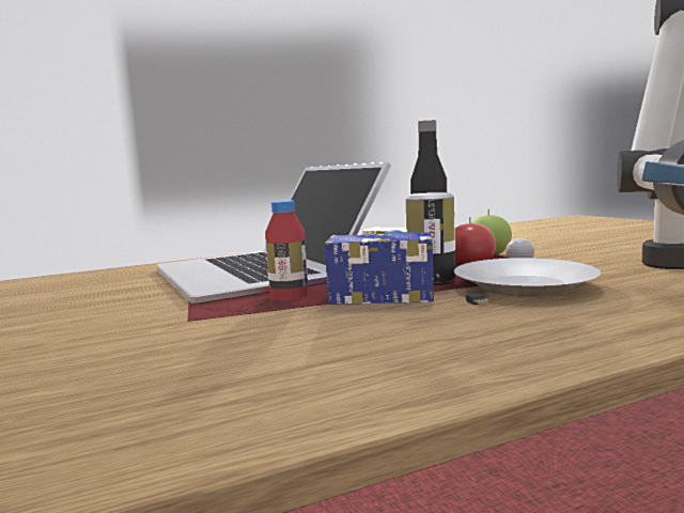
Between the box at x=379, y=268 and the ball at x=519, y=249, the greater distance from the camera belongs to the ball.
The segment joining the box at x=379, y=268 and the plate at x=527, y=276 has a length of 0.229 m.
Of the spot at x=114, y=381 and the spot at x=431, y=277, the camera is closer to the spot at x=114, y=381.
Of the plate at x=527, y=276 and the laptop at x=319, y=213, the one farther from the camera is the laptop.
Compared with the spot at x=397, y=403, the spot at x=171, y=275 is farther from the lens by 0.462 m.
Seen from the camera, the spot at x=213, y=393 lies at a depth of 0.409 m.
